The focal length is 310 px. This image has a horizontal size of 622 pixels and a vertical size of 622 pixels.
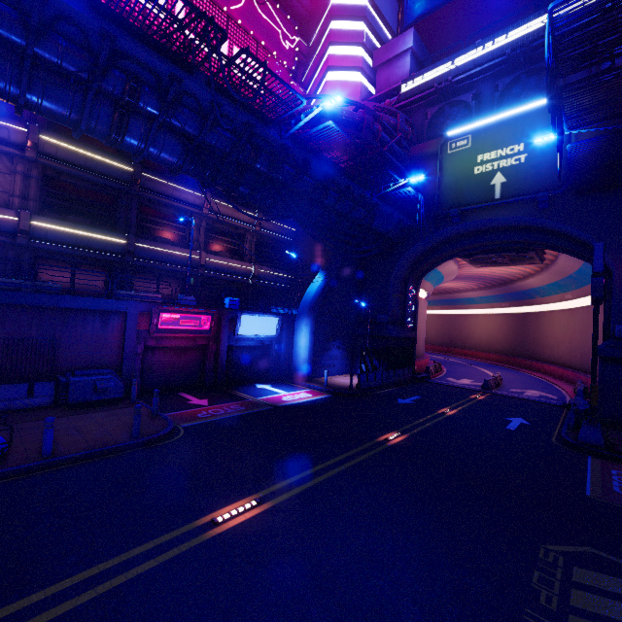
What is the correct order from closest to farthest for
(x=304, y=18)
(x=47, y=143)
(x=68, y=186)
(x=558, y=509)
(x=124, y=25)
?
(x=558, y=509) → (x=124, y=25) → (x=47, y=143) → (x=68, y=186) → (x=304, y=18)

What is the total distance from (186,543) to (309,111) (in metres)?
14.3

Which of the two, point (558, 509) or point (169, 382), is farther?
point (169, 382)

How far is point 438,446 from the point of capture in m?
11.9

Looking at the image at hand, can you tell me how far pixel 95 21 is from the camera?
859 cm

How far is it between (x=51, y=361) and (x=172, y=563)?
12.1 m

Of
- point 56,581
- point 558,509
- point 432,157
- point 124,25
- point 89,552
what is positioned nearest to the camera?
point 56,581

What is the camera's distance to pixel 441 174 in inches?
893

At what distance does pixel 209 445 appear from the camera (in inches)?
417

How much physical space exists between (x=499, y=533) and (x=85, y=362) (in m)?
16.7

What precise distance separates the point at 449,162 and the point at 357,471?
2196 centimetres

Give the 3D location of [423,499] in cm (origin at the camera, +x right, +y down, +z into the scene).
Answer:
(295, 495, 818)

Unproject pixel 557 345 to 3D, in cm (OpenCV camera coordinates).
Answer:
(2797, 392, 3531)

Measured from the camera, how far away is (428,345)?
63656 mm

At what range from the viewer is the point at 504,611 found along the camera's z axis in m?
5.02

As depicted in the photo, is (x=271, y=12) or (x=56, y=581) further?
(x=271, y=12)

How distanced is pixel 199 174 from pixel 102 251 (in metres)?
10.1

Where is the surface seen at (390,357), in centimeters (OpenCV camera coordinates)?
(636, 371, 2497)

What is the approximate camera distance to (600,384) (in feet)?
54.0

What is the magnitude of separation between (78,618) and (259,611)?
2.57 meters

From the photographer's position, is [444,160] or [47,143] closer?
[47,143]

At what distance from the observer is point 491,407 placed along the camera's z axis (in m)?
18.8

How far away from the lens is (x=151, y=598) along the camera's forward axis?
15.9ft
